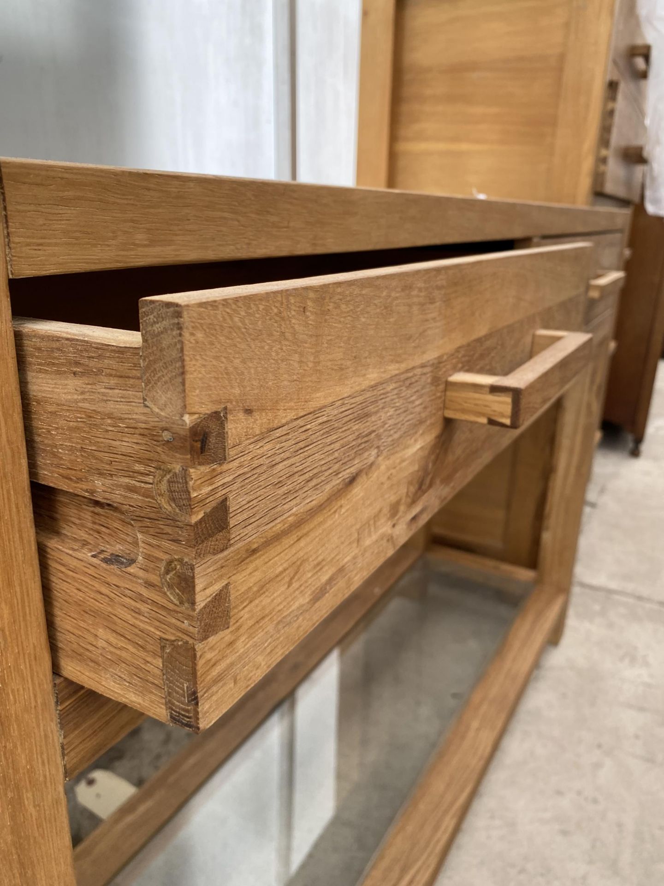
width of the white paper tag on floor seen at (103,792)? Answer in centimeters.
4.8 centimeters
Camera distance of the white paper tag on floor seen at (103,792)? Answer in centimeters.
104.5 centimeters
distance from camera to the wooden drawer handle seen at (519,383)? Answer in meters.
0.641 meters
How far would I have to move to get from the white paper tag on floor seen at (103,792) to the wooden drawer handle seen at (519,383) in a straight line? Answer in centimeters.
64.5 centimeters
